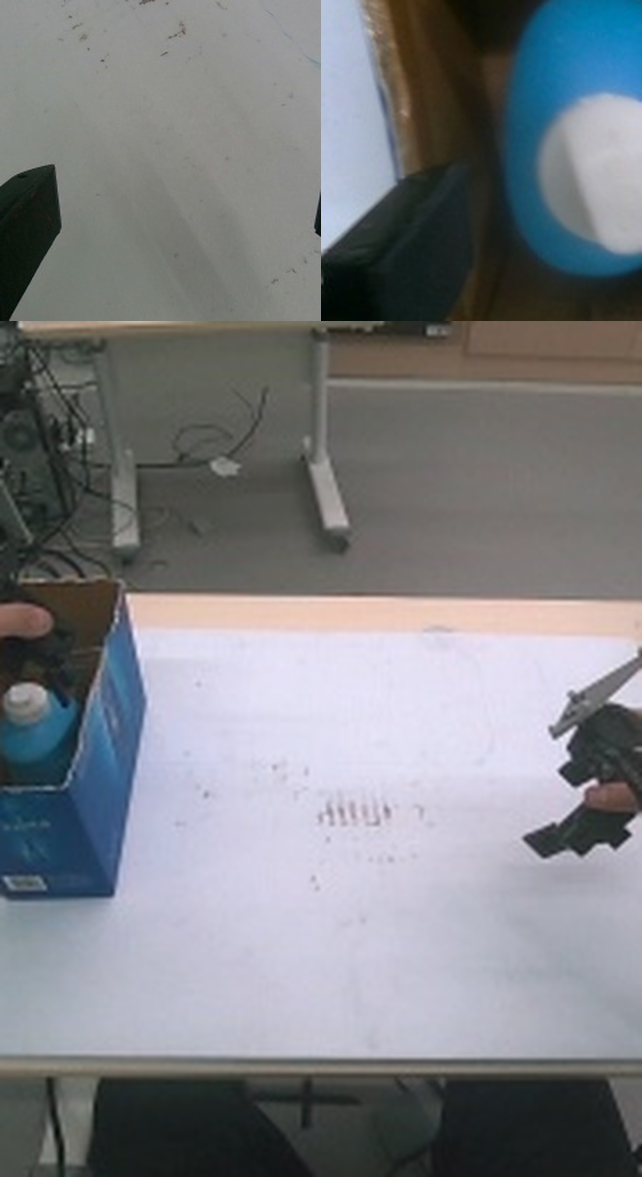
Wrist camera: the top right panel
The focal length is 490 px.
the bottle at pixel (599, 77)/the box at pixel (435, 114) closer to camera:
The bottle
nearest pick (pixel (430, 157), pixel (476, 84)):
Pixel (430, 157)
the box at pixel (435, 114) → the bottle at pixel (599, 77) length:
0.070 metres
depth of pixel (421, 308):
0.081 metres
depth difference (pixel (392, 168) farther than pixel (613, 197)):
0.221 metres
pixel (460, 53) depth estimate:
0.234 metres
